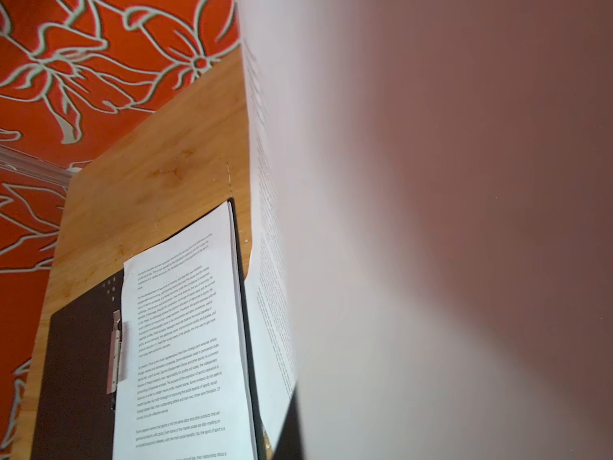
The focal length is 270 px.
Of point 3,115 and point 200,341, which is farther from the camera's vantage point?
point 3,115

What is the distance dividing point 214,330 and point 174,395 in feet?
0.285

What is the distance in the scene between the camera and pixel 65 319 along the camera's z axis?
0.516 metres

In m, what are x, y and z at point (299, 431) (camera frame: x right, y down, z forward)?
(-0.002, 0.045, 0.066)

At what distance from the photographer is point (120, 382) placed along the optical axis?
1.243 feet

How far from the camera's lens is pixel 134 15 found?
15.96 inches

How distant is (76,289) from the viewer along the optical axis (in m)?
0.525

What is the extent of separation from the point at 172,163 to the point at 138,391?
1.002ft

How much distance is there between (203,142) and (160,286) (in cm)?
20.3

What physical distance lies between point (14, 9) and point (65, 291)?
436 millimetres

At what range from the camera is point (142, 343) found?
14.68 inches

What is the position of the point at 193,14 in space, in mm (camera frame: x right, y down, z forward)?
(-170, -305, 408)

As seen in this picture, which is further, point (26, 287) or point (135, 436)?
point (26, 287)

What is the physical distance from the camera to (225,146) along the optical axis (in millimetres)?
379

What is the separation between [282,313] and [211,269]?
0.118 meters

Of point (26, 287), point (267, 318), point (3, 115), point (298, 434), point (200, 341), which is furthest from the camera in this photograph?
point (26, 287)

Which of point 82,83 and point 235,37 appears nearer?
point 235,37

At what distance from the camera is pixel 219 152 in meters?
0.383

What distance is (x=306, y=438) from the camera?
0.064 m

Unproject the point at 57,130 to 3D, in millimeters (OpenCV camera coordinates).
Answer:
(-527, -198, 592)

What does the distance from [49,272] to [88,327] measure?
312 millimetres

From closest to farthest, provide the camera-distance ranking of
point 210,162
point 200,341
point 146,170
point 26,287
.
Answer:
point 200,341 < point 210,162 < point 146,170 < point 26,287

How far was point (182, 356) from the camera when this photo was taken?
32.6 centimetres
